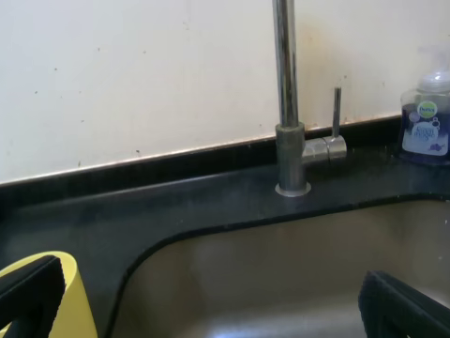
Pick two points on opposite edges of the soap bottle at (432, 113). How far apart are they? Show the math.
Real size ~ 19.0 cm
Edge pixels: (422, 164), (447, 48)
Size in pixels = sqrt((447 - 422)**2 + (164 - 48)**2) = 119 px
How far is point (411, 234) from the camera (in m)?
0.41
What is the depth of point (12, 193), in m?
0.50
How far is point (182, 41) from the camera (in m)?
0.44
